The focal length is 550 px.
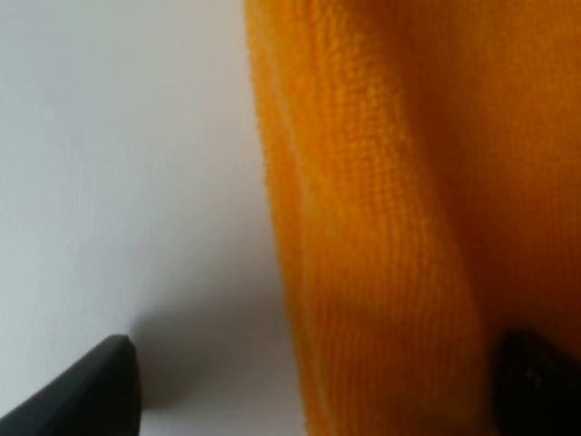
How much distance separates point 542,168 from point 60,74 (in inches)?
3.66

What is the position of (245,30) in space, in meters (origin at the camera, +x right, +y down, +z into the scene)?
(-0.009, -0.036, 0.108)

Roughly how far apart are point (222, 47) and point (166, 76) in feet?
0.040

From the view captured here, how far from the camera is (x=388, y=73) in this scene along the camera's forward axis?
94 mm

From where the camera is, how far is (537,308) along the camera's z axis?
0.353 ft

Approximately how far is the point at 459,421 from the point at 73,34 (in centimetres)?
10.1

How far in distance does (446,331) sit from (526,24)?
59 millimetres

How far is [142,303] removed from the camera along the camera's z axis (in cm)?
11.2

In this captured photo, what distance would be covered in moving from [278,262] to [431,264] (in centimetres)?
3.3

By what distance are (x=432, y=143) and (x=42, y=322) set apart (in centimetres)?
8.4

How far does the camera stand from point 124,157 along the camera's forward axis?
0.108 metres

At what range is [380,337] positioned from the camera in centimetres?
9.7

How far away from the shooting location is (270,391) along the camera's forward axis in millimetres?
116

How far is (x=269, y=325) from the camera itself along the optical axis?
114 millimetres

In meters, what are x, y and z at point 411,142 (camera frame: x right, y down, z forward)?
(0.021, -0.013, 0.095)

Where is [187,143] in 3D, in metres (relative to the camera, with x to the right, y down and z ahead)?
(-0.020, -0.014, 0.109)

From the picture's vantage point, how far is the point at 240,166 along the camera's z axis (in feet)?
0.361

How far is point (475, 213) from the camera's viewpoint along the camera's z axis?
0.349ft
